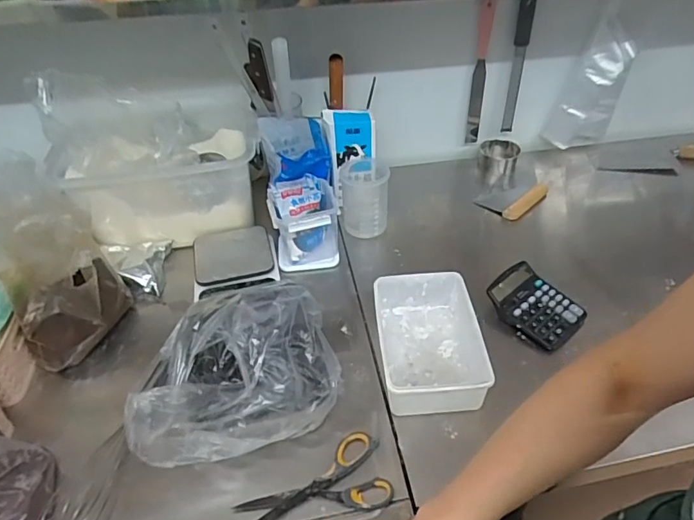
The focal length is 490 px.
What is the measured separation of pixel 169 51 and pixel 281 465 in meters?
0.710

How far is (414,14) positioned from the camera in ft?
2.767

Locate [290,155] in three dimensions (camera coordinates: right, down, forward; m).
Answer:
(-0.116, -0.218, 1.033)

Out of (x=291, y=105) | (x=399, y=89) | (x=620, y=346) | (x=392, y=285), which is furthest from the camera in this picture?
(x=399, y=89)

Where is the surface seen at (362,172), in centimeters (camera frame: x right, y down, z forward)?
(3.3, -18.0, 101.9)

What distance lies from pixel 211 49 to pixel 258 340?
0.517 m

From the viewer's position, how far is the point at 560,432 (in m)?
0.397

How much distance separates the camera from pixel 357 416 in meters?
0.699

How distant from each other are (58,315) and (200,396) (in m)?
0.290

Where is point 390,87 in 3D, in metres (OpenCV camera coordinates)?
(0.099, -0.390, 1.113)

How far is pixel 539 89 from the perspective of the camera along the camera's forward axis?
3.716 feet

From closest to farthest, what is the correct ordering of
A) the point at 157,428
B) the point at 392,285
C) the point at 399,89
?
1. the point at 157,428
2. the point at 392,285
3. the point at 399,89

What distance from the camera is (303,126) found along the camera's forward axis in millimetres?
972

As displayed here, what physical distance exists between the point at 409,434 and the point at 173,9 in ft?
2.339

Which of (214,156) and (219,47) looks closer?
(219,47)

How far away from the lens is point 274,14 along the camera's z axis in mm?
789

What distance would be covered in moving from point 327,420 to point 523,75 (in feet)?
2.798

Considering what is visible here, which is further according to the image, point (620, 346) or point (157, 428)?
point (157, 428)

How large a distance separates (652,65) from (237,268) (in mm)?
1034

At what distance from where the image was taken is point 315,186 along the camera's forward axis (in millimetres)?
910

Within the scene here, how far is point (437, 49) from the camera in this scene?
3.357 feet

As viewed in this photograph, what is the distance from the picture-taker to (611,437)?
0.395 m

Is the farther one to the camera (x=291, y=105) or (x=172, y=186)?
(x=291, y=105)
